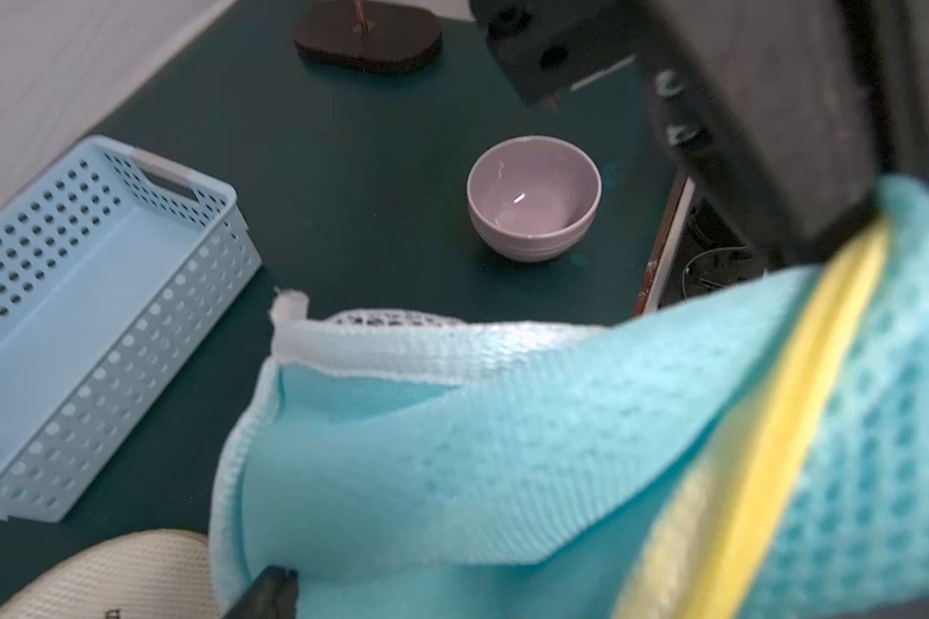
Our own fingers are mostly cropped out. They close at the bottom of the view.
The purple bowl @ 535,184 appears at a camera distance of 44.4 cm.
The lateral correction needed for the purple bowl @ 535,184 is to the right.
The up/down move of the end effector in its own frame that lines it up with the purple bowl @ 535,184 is 0.5 cm up.
